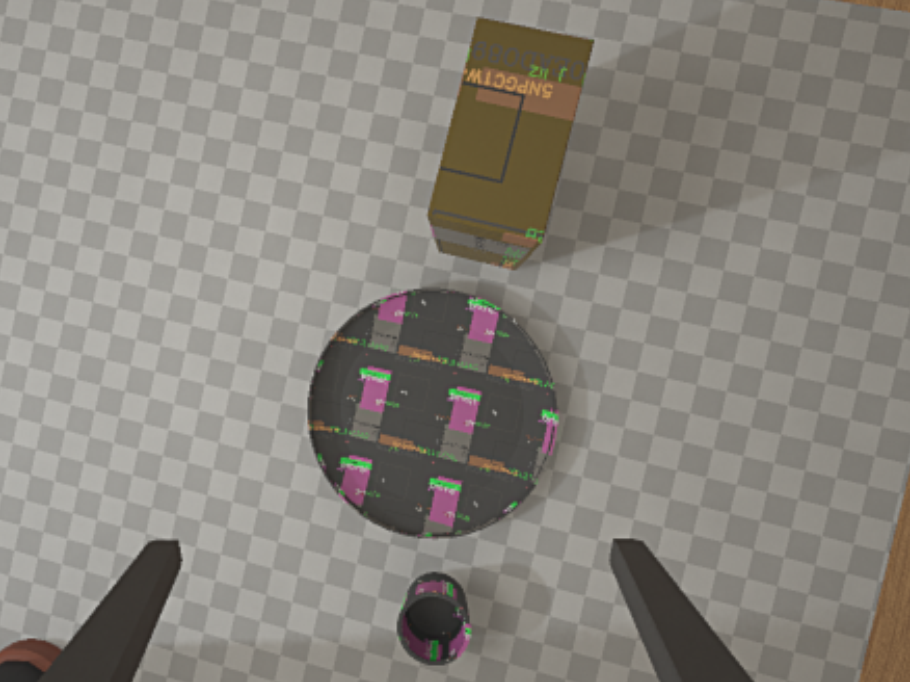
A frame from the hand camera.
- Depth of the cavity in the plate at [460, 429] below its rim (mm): 14
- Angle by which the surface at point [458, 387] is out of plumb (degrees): 90
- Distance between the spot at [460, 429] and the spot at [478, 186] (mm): 223
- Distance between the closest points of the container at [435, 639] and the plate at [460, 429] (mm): 31
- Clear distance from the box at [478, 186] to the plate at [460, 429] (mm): 28
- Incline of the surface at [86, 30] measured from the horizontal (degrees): 0
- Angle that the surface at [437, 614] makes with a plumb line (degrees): 90
